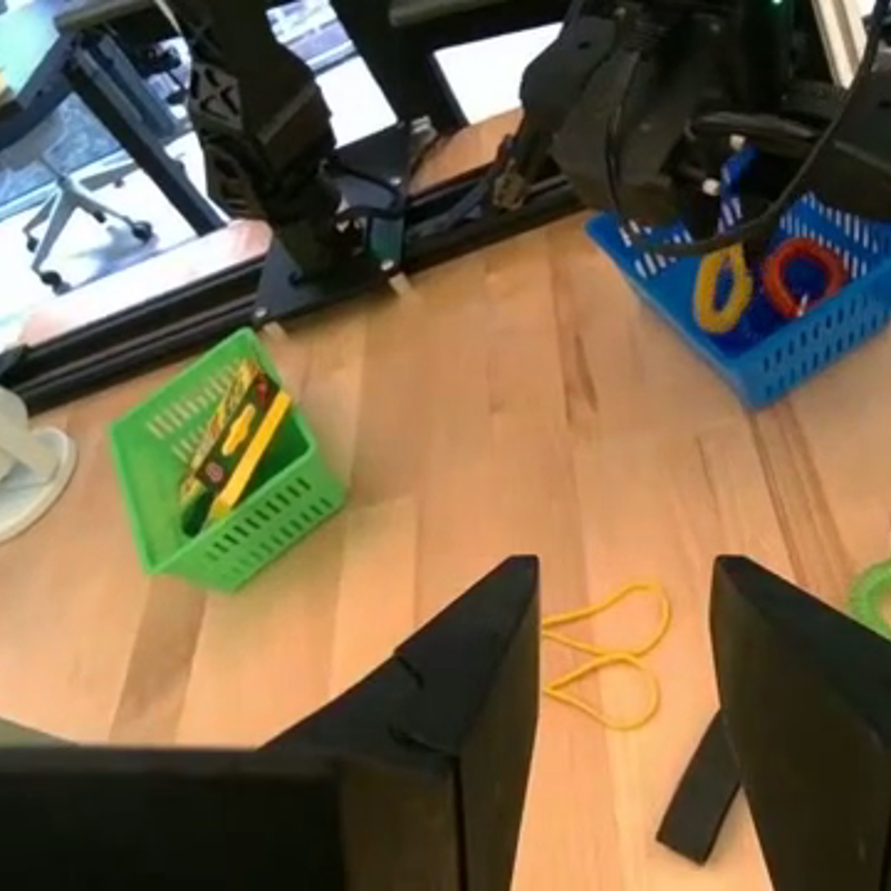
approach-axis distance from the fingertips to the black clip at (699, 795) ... 14.5 centimeters.
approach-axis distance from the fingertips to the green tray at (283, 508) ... 31.4 centimeters.
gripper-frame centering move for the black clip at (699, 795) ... Right 4.6 centimeters, down 17.0 centimeters.
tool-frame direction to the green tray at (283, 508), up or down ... Down.
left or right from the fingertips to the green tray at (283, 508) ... Left.
